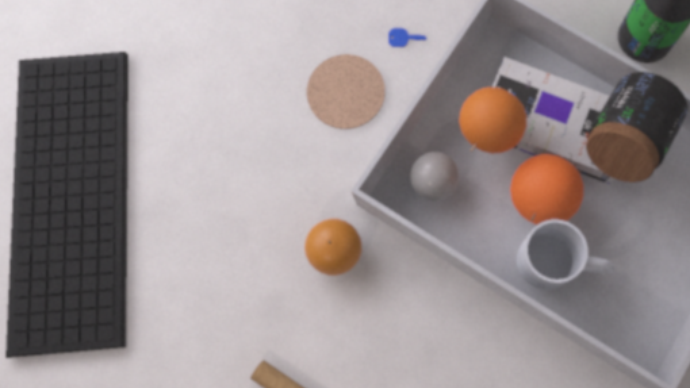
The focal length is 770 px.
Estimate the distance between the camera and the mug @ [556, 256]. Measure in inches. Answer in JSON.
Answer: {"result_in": 34.4}
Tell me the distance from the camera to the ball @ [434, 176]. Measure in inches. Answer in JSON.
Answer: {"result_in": 33.8}
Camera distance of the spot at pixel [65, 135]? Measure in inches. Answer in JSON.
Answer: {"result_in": 37.8}
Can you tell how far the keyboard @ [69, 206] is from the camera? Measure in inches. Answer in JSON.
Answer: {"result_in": 37.0}
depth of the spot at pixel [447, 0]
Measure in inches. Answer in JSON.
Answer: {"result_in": 38.1}
